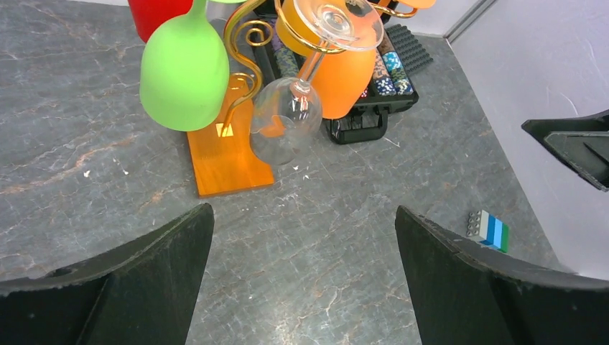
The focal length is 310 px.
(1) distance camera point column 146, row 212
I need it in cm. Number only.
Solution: 43.9
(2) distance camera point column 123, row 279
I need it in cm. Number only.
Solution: 7.6
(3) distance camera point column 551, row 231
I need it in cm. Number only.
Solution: 75.7
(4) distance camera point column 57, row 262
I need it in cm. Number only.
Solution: 38.0
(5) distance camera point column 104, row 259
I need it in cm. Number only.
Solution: 8.5
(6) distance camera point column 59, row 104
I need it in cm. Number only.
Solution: 45.0
